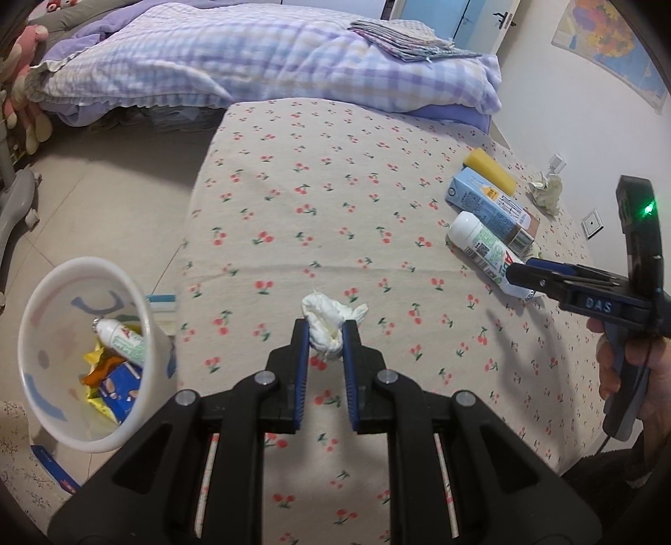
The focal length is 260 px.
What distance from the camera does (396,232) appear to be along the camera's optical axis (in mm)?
239

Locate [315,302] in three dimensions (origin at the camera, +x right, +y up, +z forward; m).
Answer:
(-0.005, -0.020, 0.138)

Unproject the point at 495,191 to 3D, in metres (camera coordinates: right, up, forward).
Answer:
(0.202, 0.087, 0.252)

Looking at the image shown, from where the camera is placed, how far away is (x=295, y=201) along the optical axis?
0.772 ft

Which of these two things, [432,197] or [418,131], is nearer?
[432,197]

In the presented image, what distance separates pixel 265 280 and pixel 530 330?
0.28m

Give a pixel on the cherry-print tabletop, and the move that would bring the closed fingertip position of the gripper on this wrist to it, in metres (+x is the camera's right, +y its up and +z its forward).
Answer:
(335, 189), offset (0.010, 0.111, 0.123)

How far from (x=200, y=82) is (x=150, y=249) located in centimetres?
39.7

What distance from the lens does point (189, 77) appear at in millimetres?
383

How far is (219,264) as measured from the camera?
197mm

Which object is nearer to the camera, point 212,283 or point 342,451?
point 342,451

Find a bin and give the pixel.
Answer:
(37, 377)

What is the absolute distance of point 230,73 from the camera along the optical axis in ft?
1.26

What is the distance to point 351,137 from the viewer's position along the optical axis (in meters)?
0.31

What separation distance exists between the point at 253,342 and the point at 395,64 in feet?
1.41

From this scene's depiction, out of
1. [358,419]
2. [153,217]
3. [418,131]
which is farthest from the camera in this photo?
[153,217]

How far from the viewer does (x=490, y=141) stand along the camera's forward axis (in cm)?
39.3

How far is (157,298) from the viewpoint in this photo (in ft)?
1.18

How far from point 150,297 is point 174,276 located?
15.1cm
